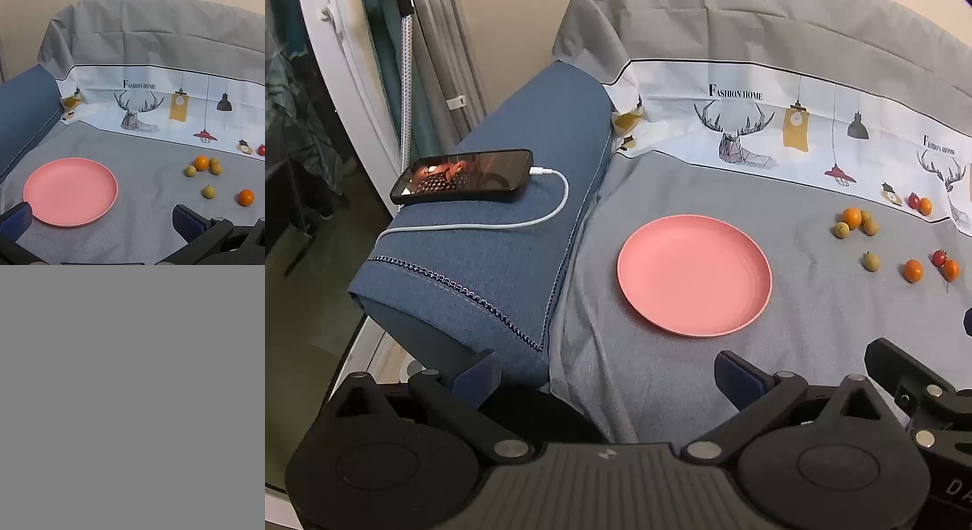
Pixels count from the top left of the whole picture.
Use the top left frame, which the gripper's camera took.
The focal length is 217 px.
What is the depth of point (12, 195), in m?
0.429
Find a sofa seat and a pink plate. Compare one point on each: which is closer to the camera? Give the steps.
Sofa seat: at (133, 237), depth ≈ 37.5 cm
Pink plate: at (70, 191), depth ≈ 46.4 cm
Comparison: 37.5 < 46.4
Closer to the camera: sofa seat
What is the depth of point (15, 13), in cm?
87.6
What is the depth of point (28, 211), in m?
0.120
